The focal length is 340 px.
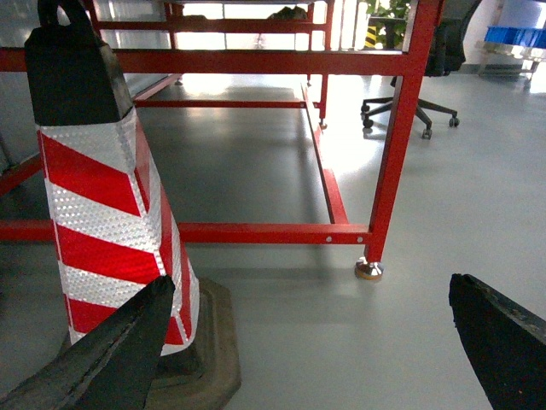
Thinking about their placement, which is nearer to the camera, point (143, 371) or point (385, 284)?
point (143, 371)

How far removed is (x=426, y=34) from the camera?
0.61 metres

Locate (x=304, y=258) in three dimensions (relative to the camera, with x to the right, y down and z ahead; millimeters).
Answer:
(73, 136, 999)

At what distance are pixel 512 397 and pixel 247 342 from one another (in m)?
0.72

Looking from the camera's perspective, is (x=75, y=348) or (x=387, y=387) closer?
(x=75, y=348)

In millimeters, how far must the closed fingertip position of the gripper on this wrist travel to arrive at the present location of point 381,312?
798

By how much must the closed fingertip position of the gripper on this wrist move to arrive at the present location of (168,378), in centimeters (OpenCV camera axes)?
(-21.6, 29.0, 53.5)

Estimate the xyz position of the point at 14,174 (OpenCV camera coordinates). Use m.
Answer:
(-0.870, -0.123, 1.119)

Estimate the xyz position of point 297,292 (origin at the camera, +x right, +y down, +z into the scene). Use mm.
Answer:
(47, 208, 882)

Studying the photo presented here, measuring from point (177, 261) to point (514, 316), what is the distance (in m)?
0.60

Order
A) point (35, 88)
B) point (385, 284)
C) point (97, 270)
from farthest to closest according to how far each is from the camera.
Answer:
point (385, 284) > point (97, 270) > point (35, 88)

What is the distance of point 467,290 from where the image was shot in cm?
9.3

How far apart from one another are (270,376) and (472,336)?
0.67 m

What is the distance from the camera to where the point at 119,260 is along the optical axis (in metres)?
0.52

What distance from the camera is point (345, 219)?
3.048 feet

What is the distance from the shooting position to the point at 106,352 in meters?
0.07

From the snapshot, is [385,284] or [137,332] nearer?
[137,332]

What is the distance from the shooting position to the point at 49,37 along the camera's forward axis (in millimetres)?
411

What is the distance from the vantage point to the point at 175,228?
25.80 inches

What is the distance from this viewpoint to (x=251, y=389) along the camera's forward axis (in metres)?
0.66

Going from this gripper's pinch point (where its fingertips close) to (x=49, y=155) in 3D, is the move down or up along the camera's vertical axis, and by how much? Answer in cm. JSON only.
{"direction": "up", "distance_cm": 9.6}

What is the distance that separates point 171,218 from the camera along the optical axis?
0.64 meters

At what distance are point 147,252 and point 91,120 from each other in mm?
205

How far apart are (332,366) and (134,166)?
1.783 feet

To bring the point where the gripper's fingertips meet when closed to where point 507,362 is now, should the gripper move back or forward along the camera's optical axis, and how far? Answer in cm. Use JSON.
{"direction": "back", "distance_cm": 2.2}

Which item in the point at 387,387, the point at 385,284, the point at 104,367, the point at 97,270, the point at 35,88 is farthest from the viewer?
the point at 385,284

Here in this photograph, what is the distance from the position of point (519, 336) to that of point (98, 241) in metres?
0.54
